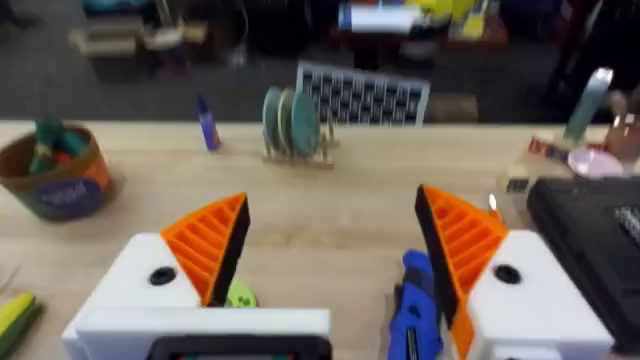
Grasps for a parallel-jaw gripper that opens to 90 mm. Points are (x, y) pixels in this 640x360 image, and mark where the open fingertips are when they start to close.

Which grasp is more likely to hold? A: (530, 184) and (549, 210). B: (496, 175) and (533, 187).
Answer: B

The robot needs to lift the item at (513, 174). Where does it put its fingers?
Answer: [[497, 181], [531, 183]]

